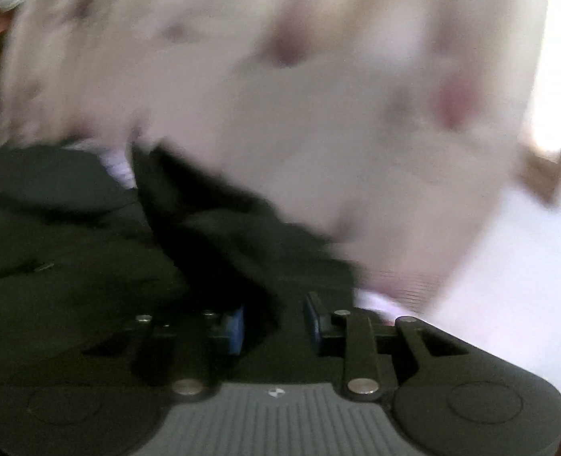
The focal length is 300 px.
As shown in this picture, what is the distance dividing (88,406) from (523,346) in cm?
66.2

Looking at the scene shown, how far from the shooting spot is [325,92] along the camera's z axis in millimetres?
387

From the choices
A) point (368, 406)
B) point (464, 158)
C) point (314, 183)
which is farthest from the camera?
point (314, 183)

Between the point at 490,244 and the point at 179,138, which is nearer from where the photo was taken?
the point at 490,244

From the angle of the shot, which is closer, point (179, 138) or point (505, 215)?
point (505, 215)

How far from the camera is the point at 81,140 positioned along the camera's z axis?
0.569 metres

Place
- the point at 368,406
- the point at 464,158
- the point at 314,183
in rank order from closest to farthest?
the point at 368,406 → the point at 464,158 → the point at 314,183

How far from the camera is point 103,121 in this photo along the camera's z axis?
1.811 ft

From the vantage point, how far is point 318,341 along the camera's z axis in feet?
0.297

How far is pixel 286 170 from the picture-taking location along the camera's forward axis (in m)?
0.450

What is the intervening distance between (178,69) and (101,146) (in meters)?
0.262

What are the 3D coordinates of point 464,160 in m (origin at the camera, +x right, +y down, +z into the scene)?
(0.248, -0.092, 0.343)

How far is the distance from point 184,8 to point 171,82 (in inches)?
6.24

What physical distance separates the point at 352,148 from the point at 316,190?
8.4 centimetres

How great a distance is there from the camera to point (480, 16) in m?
0.260

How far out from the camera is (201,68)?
0.470 m

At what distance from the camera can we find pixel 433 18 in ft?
1.044

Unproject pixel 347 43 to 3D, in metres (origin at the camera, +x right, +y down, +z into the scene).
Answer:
(0.092, -0.252, 0.347)

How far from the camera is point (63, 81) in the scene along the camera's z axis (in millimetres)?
496

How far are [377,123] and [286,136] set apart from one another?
135 millimetres

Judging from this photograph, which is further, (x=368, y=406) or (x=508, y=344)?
(x=508, y=344)

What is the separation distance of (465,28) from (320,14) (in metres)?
0.204

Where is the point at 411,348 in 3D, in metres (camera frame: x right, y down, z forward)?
(0.035, 0.032, 0.069)
